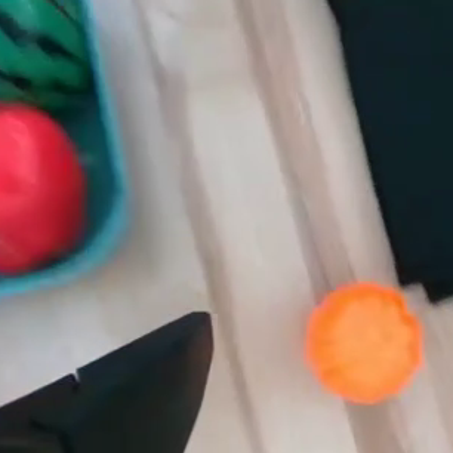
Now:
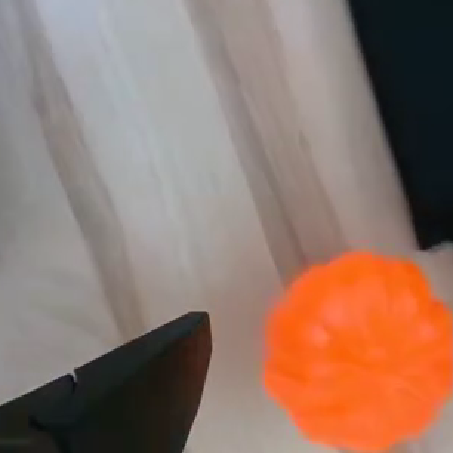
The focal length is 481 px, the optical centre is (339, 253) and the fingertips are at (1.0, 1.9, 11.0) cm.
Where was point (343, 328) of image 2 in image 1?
[353, 324]
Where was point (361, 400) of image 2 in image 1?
[364, 368]
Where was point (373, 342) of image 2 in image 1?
[372, 332]
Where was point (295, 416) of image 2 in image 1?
[325, 377]
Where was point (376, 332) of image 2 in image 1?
[374, 326]
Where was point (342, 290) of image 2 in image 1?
[354, 303]
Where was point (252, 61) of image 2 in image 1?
[308, 176]
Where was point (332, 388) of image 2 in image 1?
[346, 361]
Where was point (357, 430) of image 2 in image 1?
[360, 386]
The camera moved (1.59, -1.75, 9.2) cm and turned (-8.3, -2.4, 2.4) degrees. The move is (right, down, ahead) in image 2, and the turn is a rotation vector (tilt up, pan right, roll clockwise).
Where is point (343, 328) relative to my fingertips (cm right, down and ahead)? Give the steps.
Match in image 1: (353, 324)
Lens distortion: small
Corrected for the turn = (353, 324) rotated by (8.3, 2.4, -2.4) degrees = (374, 253)
Shift in y = 253 - 328 = -75 px
Pixels from centre = 253 - 253 = 0 px
Depth = (focal length * move down - pixels from centre * move ahead) / shift = (481 * (-1.75) - 0 * 9.2) / (-75) = (-841.75 - 0) / (-75) = -841.75 / (-75) = 11.2 cm
Right of the camera = (x - centre x) * depth / focal length = (343 - 339) * 11.2 / 481 = 0.1 cm
Down from the camera = (y - centre y) * depth / focal length = (328 - 253) * 11.2 / 481 = 1.7 cm
From the fingertips = (right, down, depth) - fingertips = (0.1, 1.7, 11.2) - (1.0, 1.9, 11.0) = (-0.9, -0.2, 0.2) cm
Between the fingers? yes
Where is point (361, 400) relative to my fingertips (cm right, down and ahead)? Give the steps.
Match in image 1: (364, 368)
Lens distortion: small
Corrected for the turn = (364, 368) rotated by (8.3, 2.4, -2.4) degrees = (387, 295)
Shift in y = 295 - 400 = -105 px
Pixels from centre = 295 - 253 = 42 px
Depth = (focal length * move down - pixels from centre * move ahead) / shift = (481 * (-1.75) - 42 * 9.2) / (-105) = (-841.75 - 386.4) / (-105) = -1228.15 / (-105) = 11.7 cm
Right of the camera = (x - centre x) * depth / focal length = (361 - 339) * 11.7 / 481 = 0.5 cm
Down from the camera = (y - centre y) * depth / focal length = (400 - 253) * 11.7 / 481 = 3.6 cm
From the fingertips = (right, down, depth) - fingertips = (0.5, 3.6, 11.7) - (1.0, 1.9, 11.0) = (-0.5, 1.7, 0.7) cm
Between the fingers? no
